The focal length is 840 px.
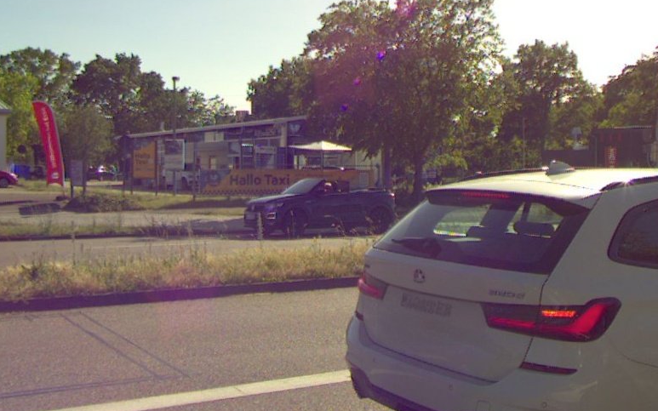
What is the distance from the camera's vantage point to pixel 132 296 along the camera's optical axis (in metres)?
8.63

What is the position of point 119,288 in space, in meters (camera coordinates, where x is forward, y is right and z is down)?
(8.79, -2.19, 0.84)

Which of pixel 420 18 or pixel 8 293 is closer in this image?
pixel 8 293

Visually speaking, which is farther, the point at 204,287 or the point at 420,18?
the point at 420,18

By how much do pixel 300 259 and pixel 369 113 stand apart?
24.1m

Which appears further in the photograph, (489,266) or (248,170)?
(248,170)

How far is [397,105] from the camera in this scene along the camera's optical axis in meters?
30.3

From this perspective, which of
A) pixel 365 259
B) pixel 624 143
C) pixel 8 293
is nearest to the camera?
pixel 365 259

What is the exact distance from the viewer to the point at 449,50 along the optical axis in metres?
33.0

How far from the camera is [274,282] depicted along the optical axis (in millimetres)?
9743

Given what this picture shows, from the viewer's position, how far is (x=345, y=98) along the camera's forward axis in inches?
1215

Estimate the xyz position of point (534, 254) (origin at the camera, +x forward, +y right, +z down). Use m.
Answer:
(3.59, 0.87, 0.20)

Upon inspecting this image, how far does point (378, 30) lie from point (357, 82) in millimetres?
2507

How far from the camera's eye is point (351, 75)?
30392 mm

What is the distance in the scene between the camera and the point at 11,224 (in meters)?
20.6

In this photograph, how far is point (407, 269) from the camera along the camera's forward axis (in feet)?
13.0

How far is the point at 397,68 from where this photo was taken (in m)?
31.1

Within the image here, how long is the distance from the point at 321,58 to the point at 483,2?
7224mm

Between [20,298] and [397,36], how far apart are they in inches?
1024

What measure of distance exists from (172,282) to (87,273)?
0.91 metres

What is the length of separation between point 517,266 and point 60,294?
20.0 ft

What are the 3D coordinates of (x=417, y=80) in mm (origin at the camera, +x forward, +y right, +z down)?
(34612, 3643, -5002)

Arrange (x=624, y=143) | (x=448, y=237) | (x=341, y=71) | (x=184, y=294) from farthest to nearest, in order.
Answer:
(x=624, y=143) → (x=341, y=71) → (x=184, y=294) → (x=448, y=237)
